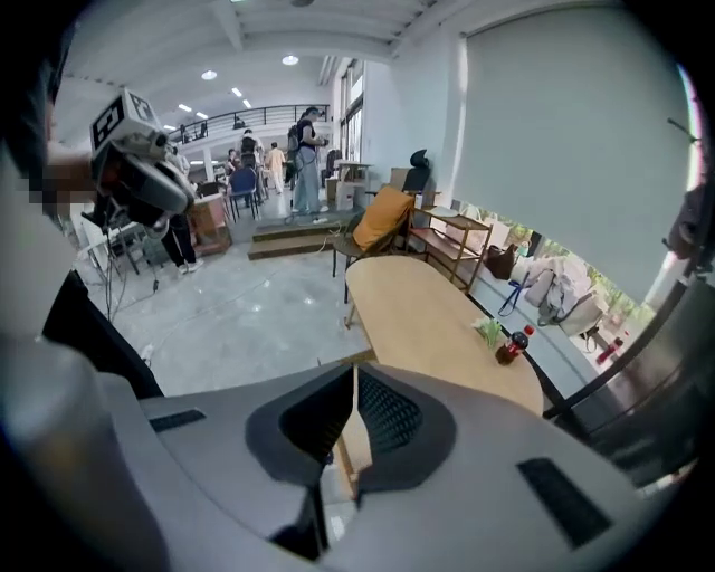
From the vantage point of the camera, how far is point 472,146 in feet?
3.662

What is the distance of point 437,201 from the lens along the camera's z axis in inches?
59.51

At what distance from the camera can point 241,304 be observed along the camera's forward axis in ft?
3.966

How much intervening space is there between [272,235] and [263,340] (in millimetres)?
1500

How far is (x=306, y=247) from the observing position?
1940 mm

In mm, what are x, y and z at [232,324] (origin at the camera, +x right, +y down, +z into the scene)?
(-914, 313, 1040)

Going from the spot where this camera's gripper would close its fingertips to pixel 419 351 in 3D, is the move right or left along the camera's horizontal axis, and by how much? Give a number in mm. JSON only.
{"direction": "right", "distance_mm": 196}

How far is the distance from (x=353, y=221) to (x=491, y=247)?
1.110 metres

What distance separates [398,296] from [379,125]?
290.5 cm

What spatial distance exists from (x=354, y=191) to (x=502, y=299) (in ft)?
8.635

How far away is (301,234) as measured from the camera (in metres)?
2.120

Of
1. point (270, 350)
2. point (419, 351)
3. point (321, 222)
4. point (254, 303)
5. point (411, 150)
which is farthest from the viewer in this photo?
point (321, 222)

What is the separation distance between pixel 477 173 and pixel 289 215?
252.8cm

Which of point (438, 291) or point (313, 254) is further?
point (313, 254)

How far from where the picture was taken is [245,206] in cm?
246.4

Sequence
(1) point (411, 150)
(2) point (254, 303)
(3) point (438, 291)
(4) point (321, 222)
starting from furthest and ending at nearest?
(4) point (321, 222)
(1) point (411, 150)
(2) point (254, 303)
(3) point (438, 291)

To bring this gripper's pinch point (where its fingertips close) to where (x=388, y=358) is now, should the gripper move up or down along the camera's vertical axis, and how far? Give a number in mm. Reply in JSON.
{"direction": "down", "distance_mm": 174}

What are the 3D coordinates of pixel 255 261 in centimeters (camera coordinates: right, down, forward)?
(-118.4, -22.2, 174.7)

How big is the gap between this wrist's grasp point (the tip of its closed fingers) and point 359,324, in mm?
1061

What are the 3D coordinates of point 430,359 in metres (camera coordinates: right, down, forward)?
(0.218, 0.237, 0.465)

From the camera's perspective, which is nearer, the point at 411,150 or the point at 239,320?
the point at 239,320

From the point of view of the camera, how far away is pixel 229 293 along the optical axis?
1.300 meters

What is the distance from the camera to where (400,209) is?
1.030m

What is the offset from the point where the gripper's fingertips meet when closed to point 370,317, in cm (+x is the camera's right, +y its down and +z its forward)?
(4.8, 7.9, 49.4)

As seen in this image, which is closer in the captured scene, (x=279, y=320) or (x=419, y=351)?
(x=419, y=351)

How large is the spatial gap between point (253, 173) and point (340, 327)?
8.693ft

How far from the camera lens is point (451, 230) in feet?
4.672
